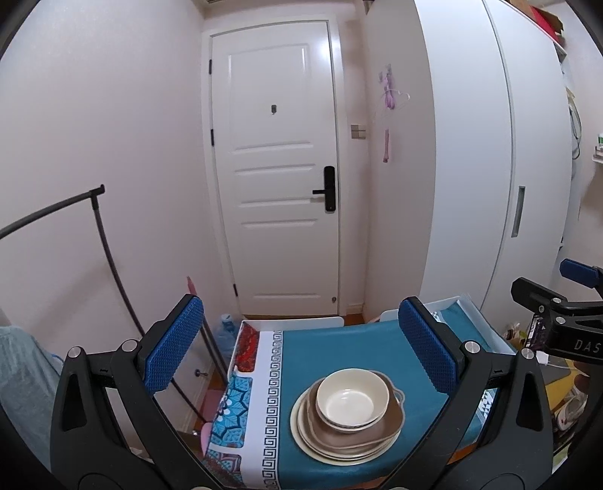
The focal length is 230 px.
The surface at 334,168 has a depth from the camera of 134.0 cm.
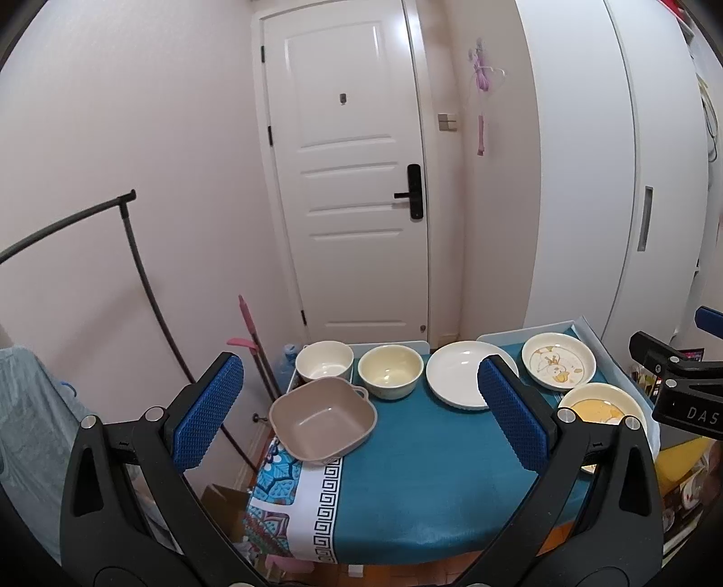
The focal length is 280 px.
The surface at 295,64 has a depth from the camera of 100.0 cm.
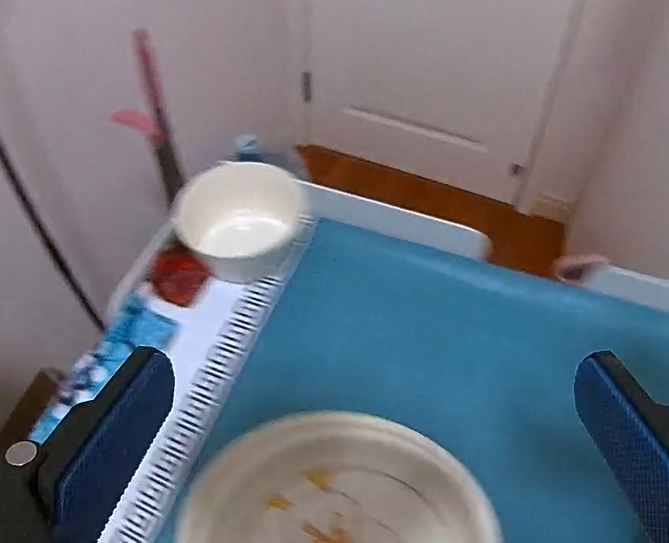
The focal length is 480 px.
The surface at 445,412 has a depth from the camera of 34.6 cm.
